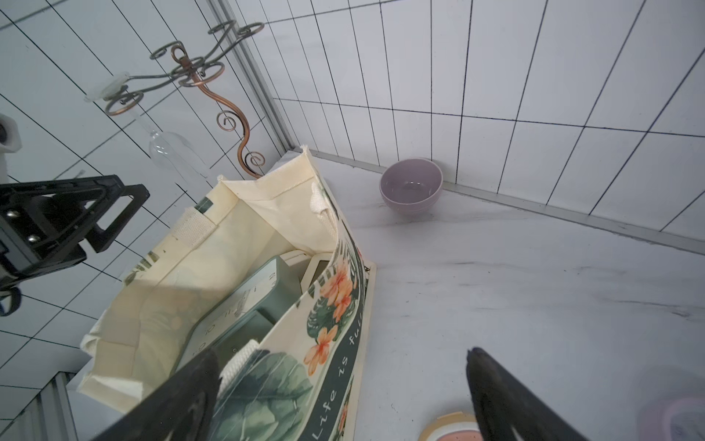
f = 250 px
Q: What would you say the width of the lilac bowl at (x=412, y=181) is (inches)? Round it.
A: 5
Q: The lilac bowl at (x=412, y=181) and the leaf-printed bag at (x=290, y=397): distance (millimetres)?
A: 419
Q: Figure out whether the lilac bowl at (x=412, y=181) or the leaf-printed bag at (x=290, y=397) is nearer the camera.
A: leaf-printed bag
